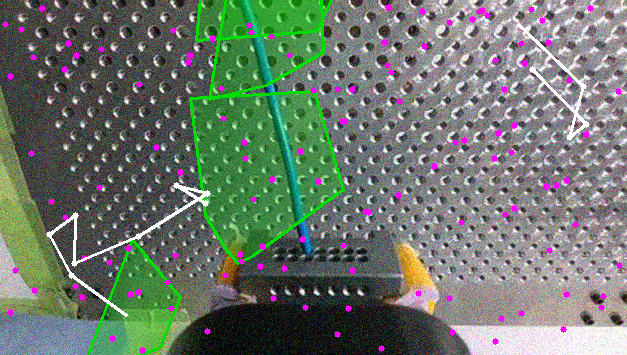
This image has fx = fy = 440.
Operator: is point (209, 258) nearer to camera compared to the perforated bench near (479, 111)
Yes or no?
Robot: No.
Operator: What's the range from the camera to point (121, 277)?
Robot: Somewhere near 43.0 cm.
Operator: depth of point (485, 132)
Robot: The depth is 33.9 cm.
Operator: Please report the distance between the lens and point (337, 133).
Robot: It's about 34.2 cm away.
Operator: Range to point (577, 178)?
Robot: Roughly 35.8 cm from the viewpoint.
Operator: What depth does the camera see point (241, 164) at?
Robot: Estimated at 36.0 cm.
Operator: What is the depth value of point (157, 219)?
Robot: It's about 39.2 cm away.
